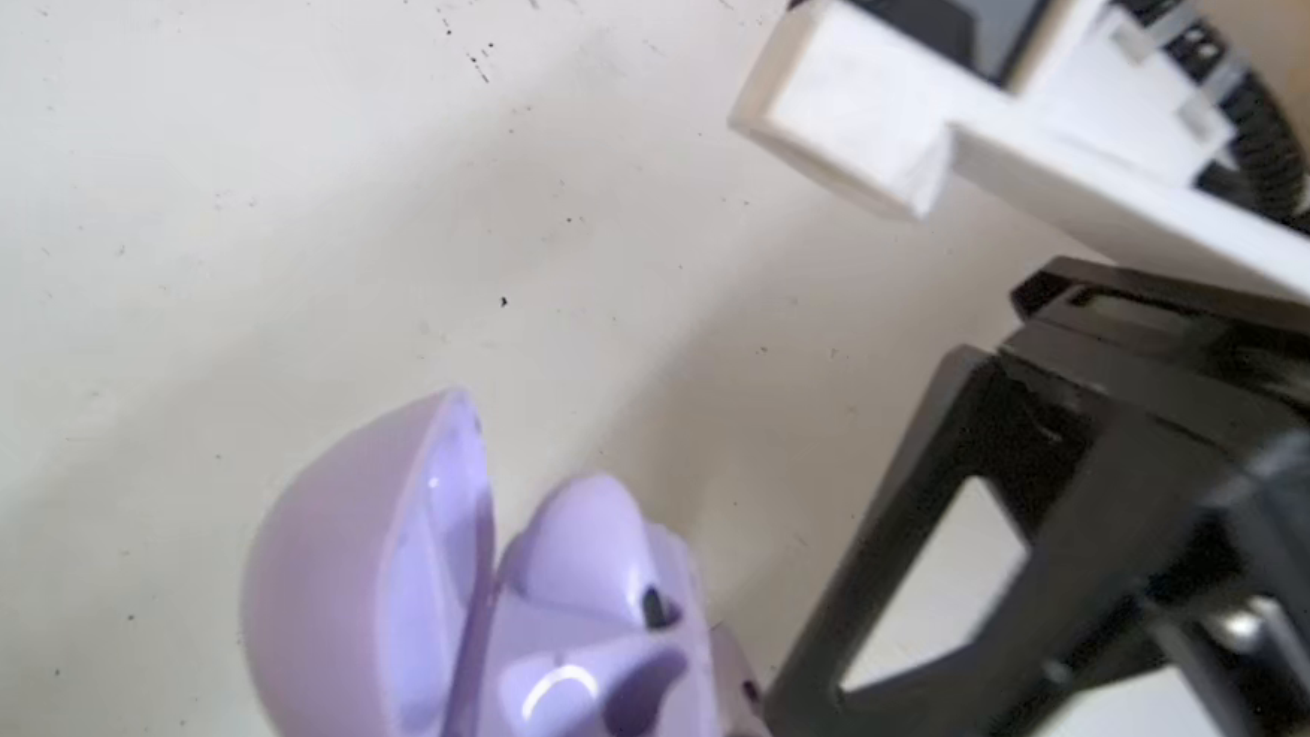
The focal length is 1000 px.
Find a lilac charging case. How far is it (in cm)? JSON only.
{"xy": [510, 694], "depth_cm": 8.0}
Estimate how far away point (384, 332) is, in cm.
28.6
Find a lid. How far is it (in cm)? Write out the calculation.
Position in the image: (371, 556)
Edge pixels: (244, 571), (477, 613)
Size in pixels = √((477 - 244)² + (613 - 571)²) = 237 px
Actual size ≈ 2.0 cm
Distance from the camera = focal length · actual size / size in pixels = 1000 · 2.0 / 237 = 8.4 cm
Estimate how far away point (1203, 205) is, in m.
0.142
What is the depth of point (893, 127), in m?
0.145
